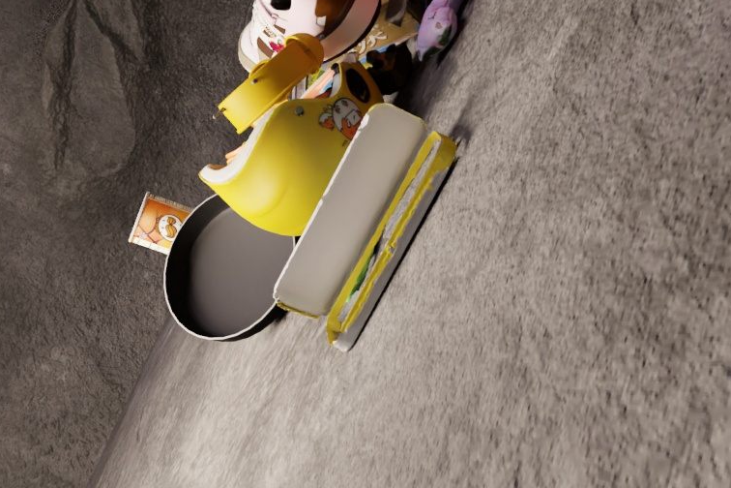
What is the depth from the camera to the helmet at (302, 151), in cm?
99.5
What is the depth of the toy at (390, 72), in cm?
105.5
